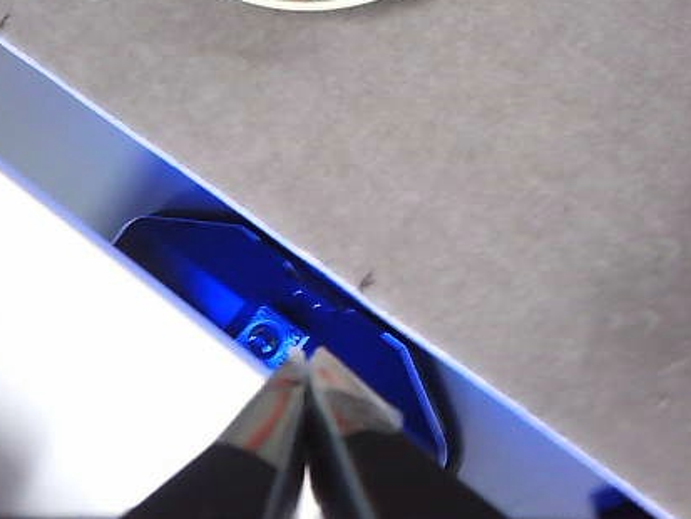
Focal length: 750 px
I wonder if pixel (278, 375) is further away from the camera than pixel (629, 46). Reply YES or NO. NO
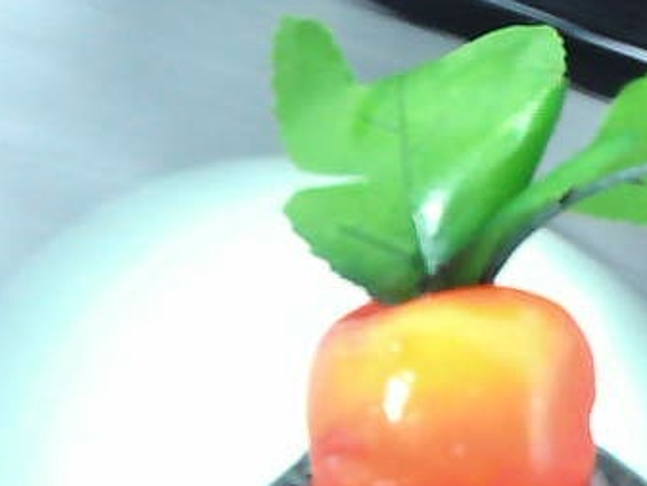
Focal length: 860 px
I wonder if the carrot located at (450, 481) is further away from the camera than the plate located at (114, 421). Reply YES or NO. NO
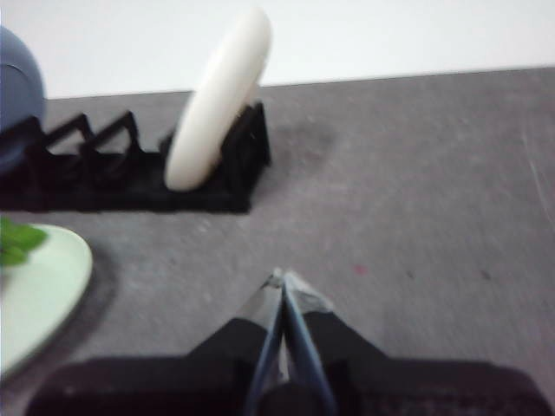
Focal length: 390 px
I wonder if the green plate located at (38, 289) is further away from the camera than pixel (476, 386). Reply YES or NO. YES
